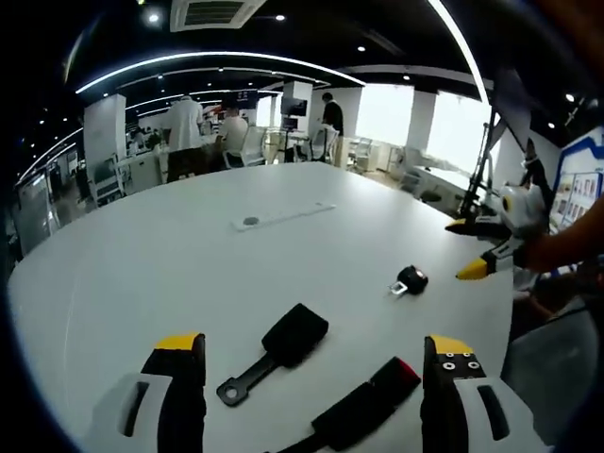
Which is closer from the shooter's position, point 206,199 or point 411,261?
point 411,261

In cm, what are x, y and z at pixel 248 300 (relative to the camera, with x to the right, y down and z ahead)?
(-9.5, 8.8, 28.0)

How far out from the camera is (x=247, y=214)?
19.97 inches

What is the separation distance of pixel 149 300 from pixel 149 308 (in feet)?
0.057

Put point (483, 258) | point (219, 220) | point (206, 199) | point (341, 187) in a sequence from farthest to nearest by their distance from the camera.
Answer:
point (341, 187), point (206, 199), point (219, 220), point (483, 258)

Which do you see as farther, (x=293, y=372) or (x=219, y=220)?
(x=219, y=220)

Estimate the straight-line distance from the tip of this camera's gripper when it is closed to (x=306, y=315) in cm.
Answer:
12.4

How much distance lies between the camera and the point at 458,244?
0.493 metres

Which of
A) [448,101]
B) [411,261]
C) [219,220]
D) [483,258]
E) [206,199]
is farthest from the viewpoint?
[448,101]

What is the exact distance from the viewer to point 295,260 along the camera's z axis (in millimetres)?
372

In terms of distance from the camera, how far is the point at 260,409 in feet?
0.499

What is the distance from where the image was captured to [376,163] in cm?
438.8

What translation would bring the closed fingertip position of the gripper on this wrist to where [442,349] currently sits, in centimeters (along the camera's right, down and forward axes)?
(6.2, -0.4, -4.0)

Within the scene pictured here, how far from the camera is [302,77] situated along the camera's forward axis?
4332 mm

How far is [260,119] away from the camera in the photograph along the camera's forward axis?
5.430 meters

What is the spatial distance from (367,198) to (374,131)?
5072 millimetres

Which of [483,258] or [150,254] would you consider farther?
[150,254]

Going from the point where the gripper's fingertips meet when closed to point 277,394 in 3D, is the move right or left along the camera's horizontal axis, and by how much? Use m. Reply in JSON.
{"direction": "left", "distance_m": 0.041}

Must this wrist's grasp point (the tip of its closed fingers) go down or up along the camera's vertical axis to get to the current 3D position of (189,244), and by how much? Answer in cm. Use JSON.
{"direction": "up", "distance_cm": 5.2}

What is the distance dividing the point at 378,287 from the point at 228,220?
1.248 feet

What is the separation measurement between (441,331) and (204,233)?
1.674 ft

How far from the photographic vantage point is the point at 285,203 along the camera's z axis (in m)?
0.584

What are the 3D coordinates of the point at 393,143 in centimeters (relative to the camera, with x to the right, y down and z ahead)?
(207.0, -251.7, 440.7)

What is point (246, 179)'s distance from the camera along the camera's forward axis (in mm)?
765

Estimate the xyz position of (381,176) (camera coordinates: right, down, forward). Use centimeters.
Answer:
(148.4, -139.0, 395.2)

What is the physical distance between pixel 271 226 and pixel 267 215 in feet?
0.203

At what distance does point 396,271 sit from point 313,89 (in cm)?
697.3
